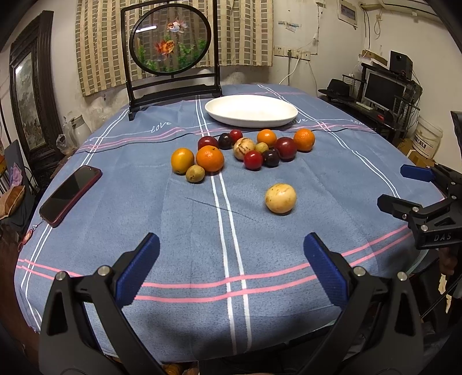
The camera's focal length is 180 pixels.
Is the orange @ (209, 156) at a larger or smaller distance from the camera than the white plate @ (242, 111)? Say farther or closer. closer
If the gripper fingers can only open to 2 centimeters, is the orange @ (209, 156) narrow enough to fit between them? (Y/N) N
